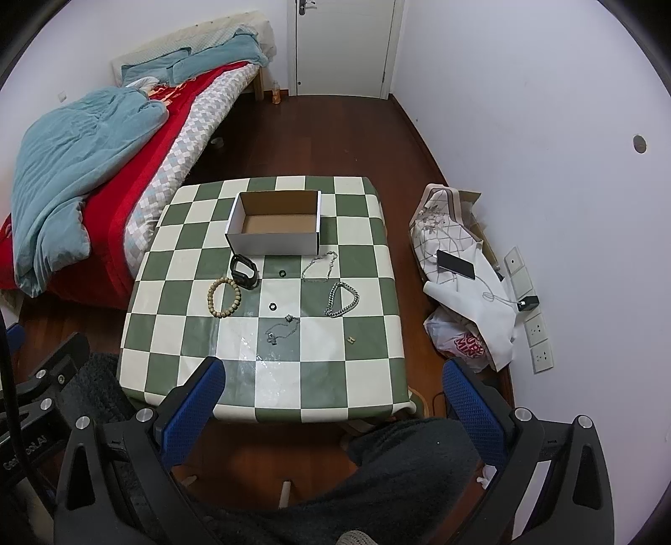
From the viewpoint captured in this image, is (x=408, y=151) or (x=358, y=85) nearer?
(x=408, y=151)

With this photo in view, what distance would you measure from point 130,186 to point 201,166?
3.087 feet

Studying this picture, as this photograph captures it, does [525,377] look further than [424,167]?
No

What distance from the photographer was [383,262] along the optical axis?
533 mm

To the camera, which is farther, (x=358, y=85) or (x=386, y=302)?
(x=358, y=85)

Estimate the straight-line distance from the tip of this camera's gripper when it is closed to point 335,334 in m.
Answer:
0.328

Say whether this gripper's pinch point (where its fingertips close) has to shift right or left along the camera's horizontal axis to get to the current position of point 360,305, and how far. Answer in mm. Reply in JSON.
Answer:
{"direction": "right", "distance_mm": 48}

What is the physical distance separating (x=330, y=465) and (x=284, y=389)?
1.639 ft

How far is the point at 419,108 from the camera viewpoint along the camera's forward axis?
4.765 feet

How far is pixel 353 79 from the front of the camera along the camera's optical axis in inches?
72.15

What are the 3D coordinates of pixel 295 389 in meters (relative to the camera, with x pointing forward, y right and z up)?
(0.402, -0.064, -0.174)

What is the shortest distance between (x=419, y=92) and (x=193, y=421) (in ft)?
6.728

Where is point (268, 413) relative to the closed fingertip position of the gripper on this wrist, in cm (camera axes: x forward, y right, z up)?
(25.0, -10.9, -17.4)

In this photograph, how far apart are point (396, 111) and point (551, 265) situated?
1981 mm

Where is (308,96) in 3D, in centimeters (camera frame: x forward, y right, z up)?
(196.6, -23.6, 177.6)

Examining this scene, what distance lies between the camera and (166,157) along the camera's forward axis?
0.682m

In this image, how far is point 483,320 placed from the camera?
672mm

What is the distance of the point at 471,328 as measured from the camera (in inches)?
28.26

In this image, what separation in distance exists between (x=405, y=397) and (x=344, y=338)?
15.1 centimetres

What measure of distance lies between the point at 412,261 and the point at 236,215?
80.7 cm

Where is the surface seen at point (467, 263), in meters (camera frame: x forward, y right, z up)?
(0.850, 0.484, 0.076)

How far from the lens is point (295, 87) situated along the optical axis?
1886 millimetres

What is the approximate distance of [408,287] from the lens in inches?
40.59

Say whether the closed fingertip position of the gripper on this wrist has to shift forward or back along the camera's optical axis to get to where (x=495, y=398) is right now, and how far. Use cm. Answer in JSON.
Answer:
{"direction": "back", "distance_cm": 5.8}

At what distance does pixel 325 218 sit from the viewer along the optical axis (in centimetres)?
58.3

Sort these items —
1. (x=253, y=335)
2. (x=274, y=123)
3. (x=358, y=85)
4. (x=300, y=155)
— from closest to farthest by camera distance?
(x=253, y=335) → (x=300, y=155) → (x=274, y=123) → (x=358, y=85)

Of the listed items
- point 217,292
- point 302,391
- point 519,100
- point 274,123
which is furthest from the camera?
point 274,123
